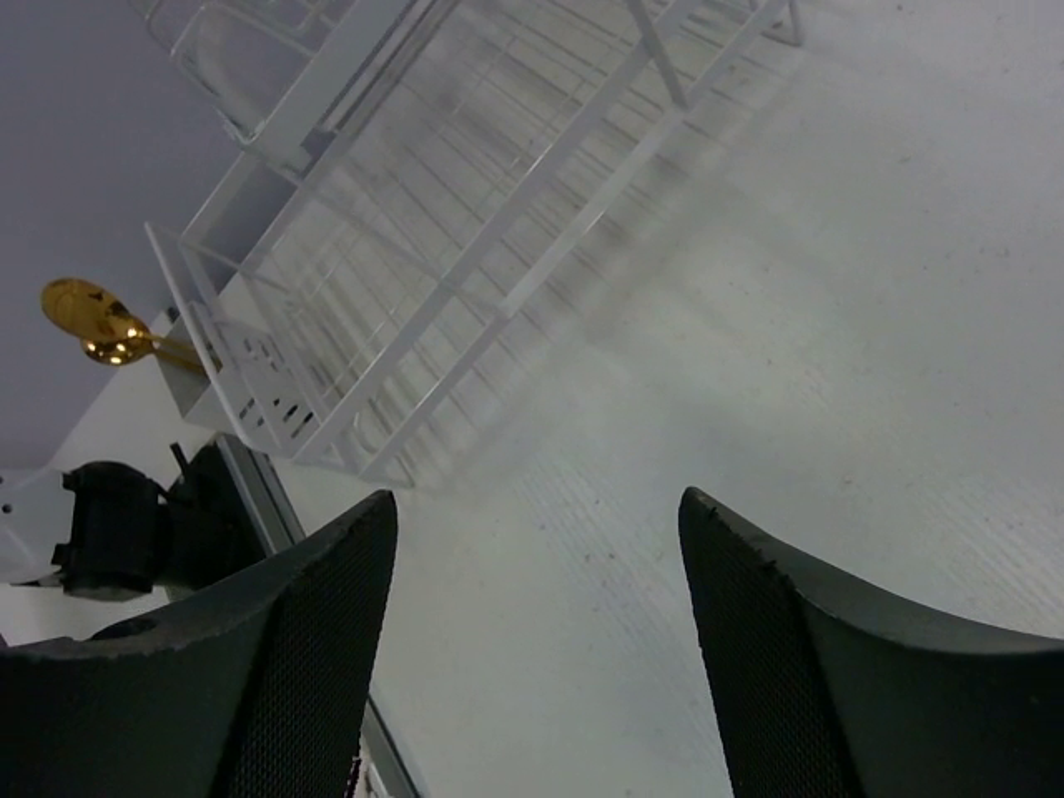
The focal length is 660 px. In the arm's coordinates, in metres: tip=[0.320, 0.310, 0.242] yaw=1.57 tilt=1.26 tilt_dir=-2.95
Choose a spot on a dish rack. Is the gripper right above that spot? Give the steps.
Dish rack: pixel (516, 115)
Spot straight below the gripper: (763, 568)
Gap right in the picture ≈ -0.149 m
Gap up in the picture ≈ 0.350 m
Picture right, in the arm's axes = (cos(yaw), sin(yaw)) = (cos(1.57), sin(1.57)) = (0.001, 1.000)
Picture up, in the arm's axes = (-sin(yaw), cos(yaw)) = (-1.000, 0.001)
Move = gap right × picture right + gap up × picture up = -0.149 × (0.001, 1.000) + 0.350 × (-1.000, 0.001) = (-0.350, -0.149) m
Target = tip + move = (0.320, 0.310) + (-0.350, -0.149) = (-0.030, 0.161) m
Length of the move = √((-0.350)² + (-0.149)²) = 0.380 m
Lined up (within 0.02 m)? 0.380 ≥ 0.02, so no
